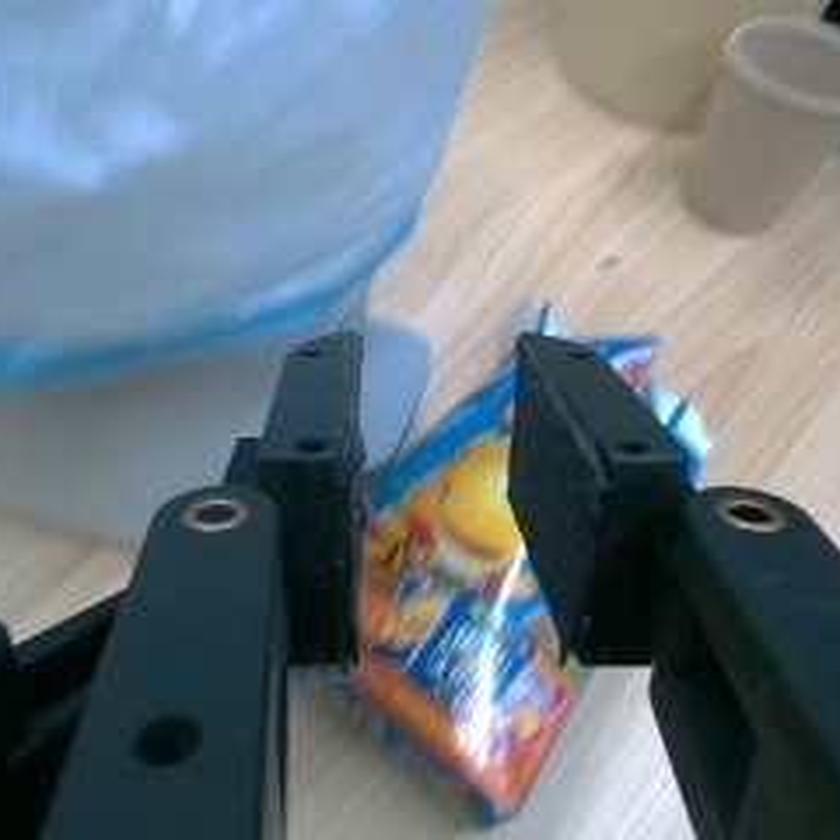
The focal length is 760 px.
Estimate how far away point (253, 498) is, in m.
0.079
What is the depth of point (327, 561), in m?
0.085
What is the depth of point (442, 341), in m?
0.339
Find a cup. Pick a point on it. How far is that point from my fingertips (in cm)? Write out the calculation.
Where the fingertips would meet: pixel (453, 434), depth ≈ 11.2 cm
Cup: pixel (785, 103), depth ≈ 33.3 cm
Forward = object depth - fingertip depth = 33.3 - 11.2 = 22.1 cm
Right of the fingertips ≈ 16.7 cm
Down from the fingertips ≈ -14.2 cm
Total distance = √(forward² + right² + down²) = √(22.1² + 16.7² + (-14.2)²) = 31.1 cm
